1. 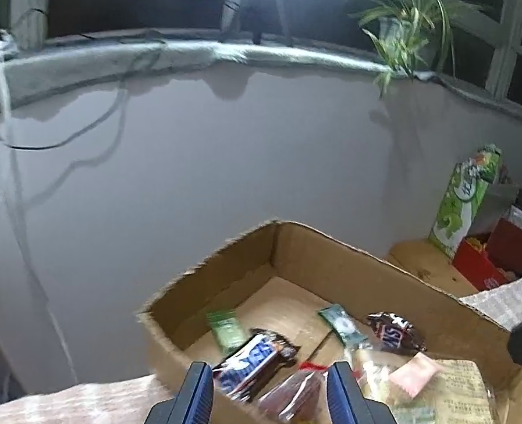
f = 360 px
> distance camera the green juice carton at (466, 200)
32.3 inches
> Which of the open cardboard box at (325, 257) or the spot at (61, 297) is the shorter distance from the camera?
the open cardboard box at (325, 257)
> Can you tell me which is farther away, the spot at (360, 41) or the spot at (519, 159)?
the spot at (360, 41)
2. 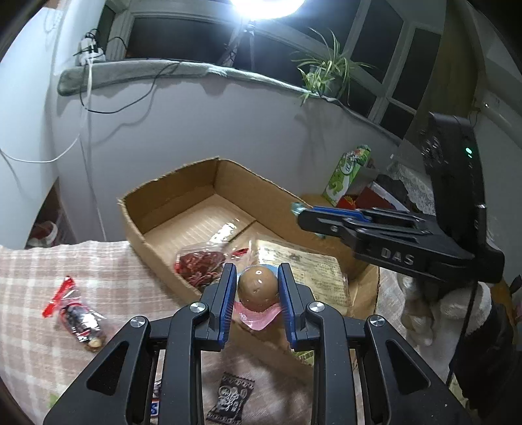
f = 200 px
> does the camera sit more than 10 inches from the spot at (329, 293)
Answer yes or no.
no
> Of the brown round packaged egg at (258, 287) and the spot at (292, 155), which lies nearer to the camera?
the brown round packaged egg at (258, 287)
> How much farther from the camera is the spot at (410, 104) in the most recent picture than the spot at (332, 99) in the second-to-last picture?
28.4 inches
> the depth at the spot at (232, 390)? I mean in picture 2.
4.7 inches
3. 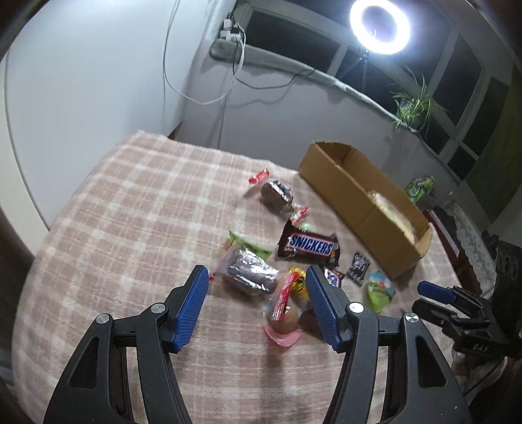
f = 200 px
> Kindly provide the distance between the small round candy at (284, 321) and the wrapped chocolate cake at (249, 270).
2.0 inches
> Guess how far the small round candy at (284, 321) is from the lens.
5.8 inches
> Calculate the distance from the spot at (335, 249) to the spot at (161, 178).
9.1 inches
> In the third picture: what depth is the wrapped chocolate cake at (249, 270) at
6.1 inches
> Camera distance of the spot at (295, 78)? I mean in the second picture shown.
22.0 inches
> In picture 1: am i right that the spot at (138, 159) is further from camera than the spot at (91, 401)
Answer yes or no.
yes
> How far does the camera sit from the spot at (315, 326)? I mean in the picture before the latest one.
2.8 inches
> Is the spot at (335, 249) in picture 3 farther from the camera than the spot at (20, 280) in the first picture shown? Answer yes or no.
no
